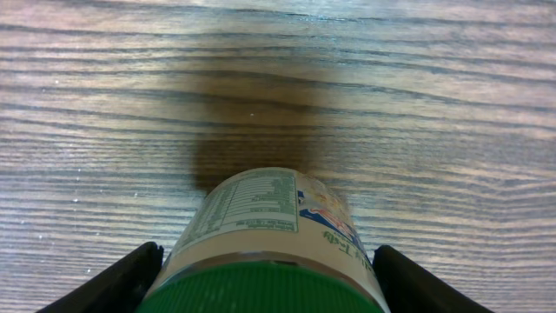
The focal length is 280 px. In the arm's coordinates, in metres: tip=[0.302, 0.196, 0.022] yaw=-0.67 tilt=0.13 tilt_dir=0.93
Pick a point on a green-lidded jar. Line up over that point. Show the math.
Green-lidded jar: at (267, 256)
Going straight down, the gripper lands at: (275, 216)
Gap right in the image ≈ -0.001 m
Gap up in the image ≈ 0.021 m (as if seen from straight overhead; perspective puts the point's pixel below the landing spot)
Image right, in the arm's axes = (cos(yaw), sin(yaw)) = (cos(-0.67), sin(-0.67)) = (0.784, -0.621)
Image up, in the arm's axes = (-sin(yaw), cos(yaw)) = (0.621, 0.784)
Move = gap right × image right + gap up × image up = -0.001 × (0.784, -0.621) + 0.021 × (0.621, 0.784) = (0.012, 0.017) m
Goal = tip + move = (0.302, 0.196) + (0.012, 0.017) = (0.314, 0.213) m
Distance to move = √(0.012² + 0.017²) = 0.021 m
Already lined up (within 0.02 m)? 0.021 ≥ 0.02, so no
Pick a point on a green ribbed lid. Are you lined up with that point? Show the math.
Green ribbed lid: at (248, 287)
Going straight down, the gripper lands at: (275, 216)
Gap right in the image ≈ -0.006 m
Gap up in the image ≈ 0.018 m (as if seen from straight overhead; perspective puts the point's pixel below the landing spot)
Image right, in the arm's axes = (cos(yaw), sin(yaw)) = (cos(-0.67), sin(-0.67)) = (0.784, -0.621)
Image up, in the arm's axes = (-sin(yaw), cos(yaw)) = (0.621, 0.784)
Move = gap right × image right + gap up × image up = -0.006 × (0.784, -0.621) + 0.018 × (0.621, 0.784) = (0.006, 0.018) m
Goal = tip + move = (0.302, 0.196) + (0.006, 0.018) = (0.308, 0.214) m
Distance to move = √(0.006² + 0.018²) = 0.019 m
Lined up (within 0.02 m)? 0.019 < 0.02, so yes
